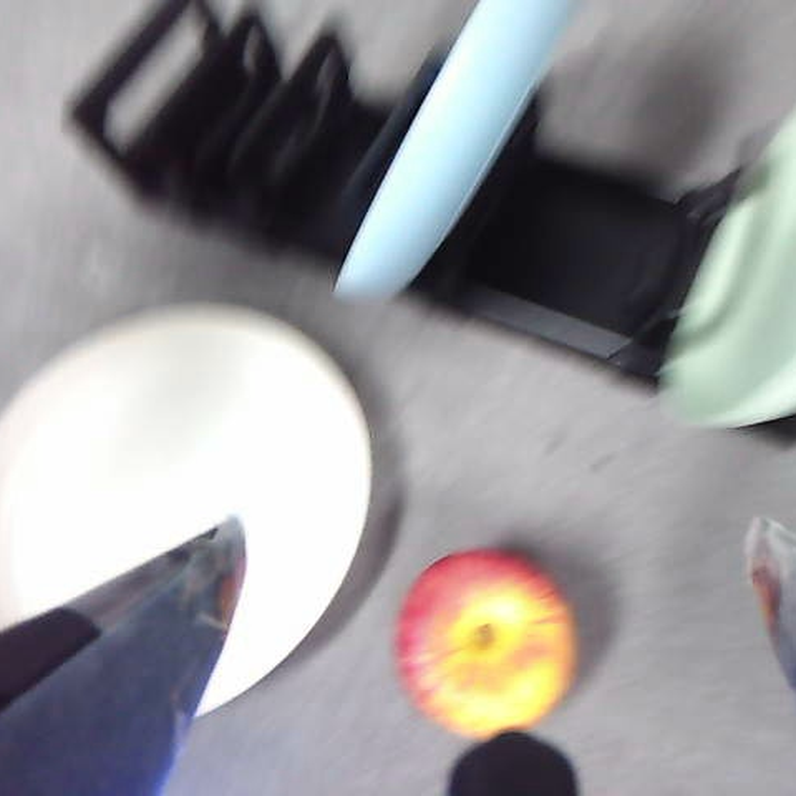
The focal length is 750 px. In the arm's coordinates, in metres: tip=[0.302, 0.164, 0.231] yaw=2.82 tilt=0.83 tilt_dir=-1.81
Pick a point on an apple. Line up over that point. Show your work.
Apple: pixel (485, 639)
Going straight down, the gripper lands at: (532, 654)
Error right in the picture ≈ -0.018 m
Error up in the picture ≈ 0.006 m
Picture right, in the arm's axes = (cos(yaw), sin(yaw)) = (cos(2.82), sin(2.82)) = (-0.949, 0.316)
Picture up, in the arm's axes = (-sin(yaw), cos(yaw)) = (-0.316, -0.949)
Move = error right × picture right + error up × picture up = -0.018 × (-0.949, 0.316) + 0.006 × (-0.316, -0.949) = (0.015, -0.011) m
New position = tip + move = (0.302, 0.164) + (0.015, -0.011) = (0.317, 0.153) m
Distance to move = √(0.015² + (-0.011)²) = 0.019 m
Lined up already (within 0.02 m)? 0.019 < 0.02, so yes
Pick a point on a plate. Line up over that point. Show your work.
Plate: pixel (186, 418)
Going straight down, the gripper lands at: (532, 654)
Error right in the picture ≈ -0.181 m
Error up in the picture ≈ 0.123 m
Picture right, in the arm's axes = (cos(yaw), sin(yaw)) = (cos(2.82), sin(2.82)) = (-0.949, 0.316)
Picture up, in the arm's axes = (-sin(yaw), cos(yaw)) = (-0.316, -0.949)
Move = error right × picture right + error up × picture up = -0.181 × (-0.949, 0.316) + 0.123 × (-0.316, -0.949) = (0.133, -0.174) m
New position = tip + move = (0.302, 0.164) + (0.133, -0.174) = (0.435, -0.010) m
Distance to move = √(0.133² + (-0.174)²) = 0.219 m
Lined up already (within 0.02 m)? 0.219 ≥ 0.02, so no
